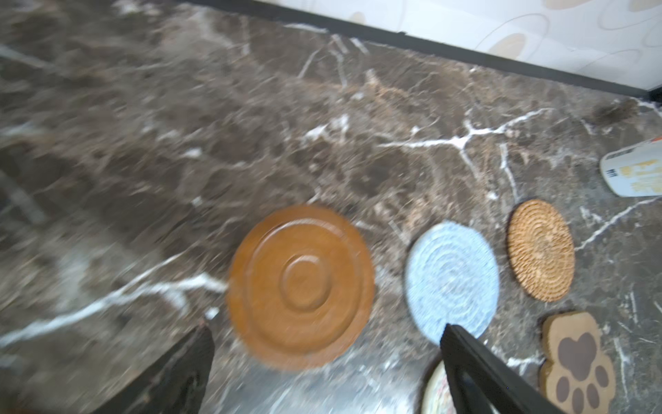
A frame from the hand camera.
[request] The paw-shaped coaster at (578, 377) is the target. How far do I shift sideways and vertically to align? Answer in a sentence.
[reply] Move the gripper 27.1 cm to the right and 17.9 cm down.
[request] Distance, please: fingertips to the blue-grey coaster at (451, 273). Answer in a sentence.
[reply] It measures 16.8 cm.
[request] Looking at the image, is the rattan coaster at (541, 247) situated on the gripper's left or right? Tell me briefly.
[reply] Right, as far as I can tell.
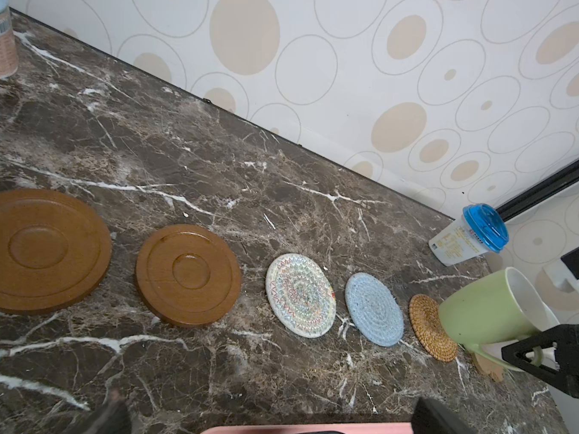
[request] Distance, please: fingertips to the blue-grey coaster at (373, 309). Answer in a sentence.
[reply] It measures 35.8 cm.
[request] Looking at the image, is the light green cup situated on the gripper's left or right? Tell me briefly.
[reply] Right, as far as I can tell.
